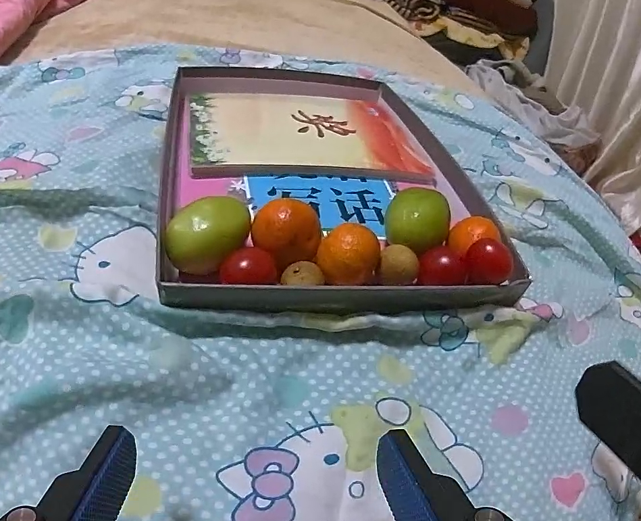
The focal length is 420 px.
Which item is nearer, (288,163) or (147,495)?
(147,495)

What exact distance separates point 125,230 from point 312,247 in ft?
0.39

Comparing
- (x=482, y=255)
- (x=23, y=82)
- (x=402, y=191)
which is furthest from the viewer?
(x=23, y=82)

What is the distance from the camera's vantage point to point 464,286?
22.4 cm

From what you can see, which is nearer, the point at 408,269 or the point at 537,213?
the point at 408,269

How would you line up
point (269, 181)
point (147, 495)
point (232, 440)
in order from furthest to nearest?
point (269, 181), point (232, 440), point (147, 495)

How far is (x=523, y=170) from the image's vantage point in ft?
1.45

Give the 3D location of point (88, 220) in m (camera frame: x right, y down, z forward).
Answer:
(-0.149, -0.030, 0.241)

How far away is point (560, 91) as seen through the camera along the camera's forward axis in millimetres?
1529

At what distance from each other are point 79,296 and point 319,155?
0.708 feet

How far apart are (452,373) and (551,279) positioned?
0.498ft

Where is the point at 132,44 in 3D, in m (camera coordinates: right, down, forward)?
(-0.249, -0.318, 0.493)

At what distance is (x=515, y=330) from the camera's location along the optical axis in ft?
0.81

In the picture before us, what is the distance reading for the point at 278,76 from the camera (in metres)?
0.42

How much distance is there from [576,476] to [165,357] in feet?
0.80

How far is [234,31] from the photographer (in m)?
0.60

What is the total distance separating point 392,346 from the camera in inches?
9.07

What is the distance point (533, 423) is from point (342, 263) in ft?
0.48

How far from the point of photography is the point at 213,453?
0.16 meters

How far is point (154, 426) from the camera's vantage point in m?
0.16

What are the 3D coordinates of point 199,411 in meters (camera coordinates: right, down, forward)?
(-0.054, 0.067, 0.173)

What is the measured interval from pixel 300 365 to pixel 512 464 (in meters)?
0.13
